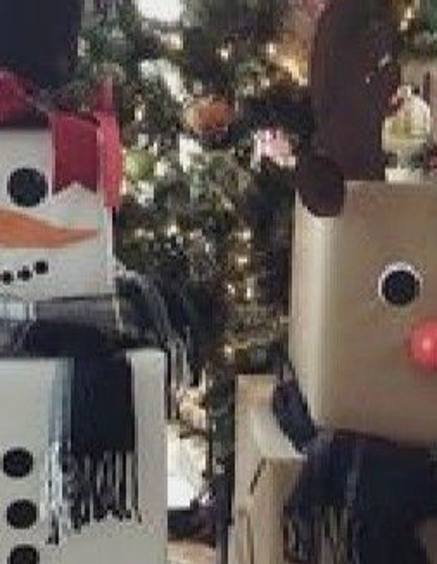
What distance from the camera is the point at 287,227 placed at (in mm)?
1879

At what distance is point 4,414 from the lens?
127 cm

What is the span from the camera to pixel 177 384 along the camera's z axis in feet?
4.84

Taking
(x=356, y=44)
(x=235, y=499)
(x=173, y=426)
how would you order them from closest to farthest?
(x=356, y=44) < (x=235, y=499) < (x=173, y=426)

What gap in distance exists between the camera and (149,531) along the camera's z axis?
4.46ft

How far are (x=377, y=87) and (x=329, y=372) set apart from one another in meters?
0.36

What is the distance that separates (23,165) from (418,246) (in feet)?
1.62

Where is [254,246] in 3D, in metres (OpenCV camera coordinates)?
(0.06, -0.06, 1.89)

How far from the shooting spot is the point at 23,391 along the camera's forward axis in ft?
4.17

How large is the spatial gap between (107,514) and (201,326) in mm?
603

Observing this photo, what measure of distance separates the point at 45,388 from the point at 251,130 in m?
0.78

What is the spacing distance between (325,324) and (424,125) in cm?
132

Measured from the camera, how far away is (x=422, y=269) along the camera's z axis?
1.30 meters

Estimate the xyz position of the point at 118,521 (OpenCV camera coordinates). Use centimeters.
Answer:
(-13, 31, 134)

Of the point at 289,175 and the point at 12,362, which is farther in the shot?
the point at 289,175

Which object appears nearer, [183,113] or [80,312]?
[80,312]

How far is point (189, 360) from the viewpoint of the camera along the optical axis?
1509 millimetres

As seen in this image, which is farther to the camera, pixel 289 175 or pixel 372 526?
pixel 289 175

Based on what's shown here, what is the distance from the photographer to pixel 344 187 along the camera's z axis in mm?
1276

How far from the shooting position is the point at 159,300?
58.5 inches

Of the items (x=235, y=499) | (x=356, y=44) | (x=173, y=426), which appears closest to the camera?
(x=356, y=44)

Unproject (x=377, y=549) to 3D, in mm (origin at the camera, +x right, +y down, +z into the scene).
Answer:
(202, 339, 1315)

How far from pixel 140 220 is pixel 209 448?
50 cm
